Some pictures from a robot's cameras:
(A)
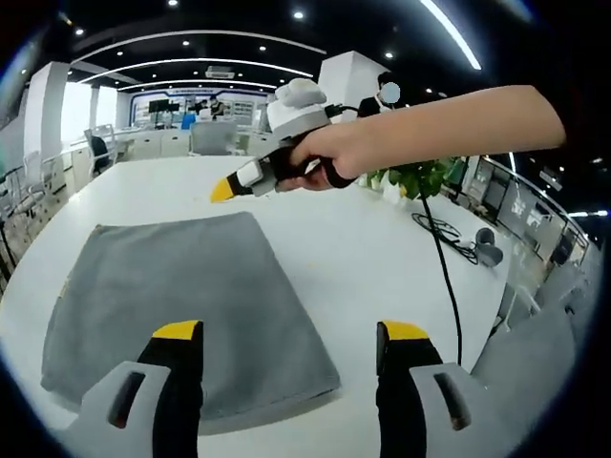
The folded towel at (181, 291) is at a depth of 22.5 centimetres.
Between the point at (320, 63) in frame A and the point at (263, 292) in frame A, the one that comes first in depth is the point at (263, 292) in frame A.
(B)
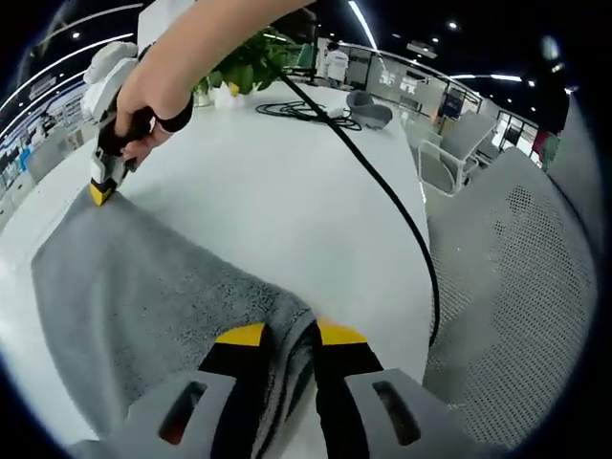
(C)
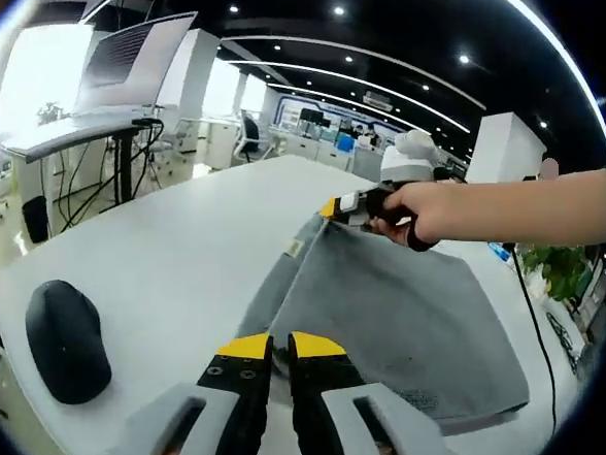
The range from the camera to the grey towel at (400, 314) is 19.7 centimetres.
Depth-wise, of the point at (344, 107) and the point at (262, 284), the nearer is the point at (262, 284).
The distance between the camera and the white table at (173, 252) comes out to 19.7 centimetres.
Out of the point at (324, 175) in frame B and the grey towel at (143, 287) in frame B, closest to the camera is the grey towel at (143, 287) in frame B.
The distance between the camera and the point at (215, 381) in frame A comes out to 14.1 centimetres.
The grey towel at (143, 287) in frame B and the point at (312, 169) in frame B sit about 25.3 centimetres from each other.
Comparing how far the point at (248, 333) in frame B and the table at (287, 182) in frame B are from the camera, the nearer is the point at (248, 333) in frame B.
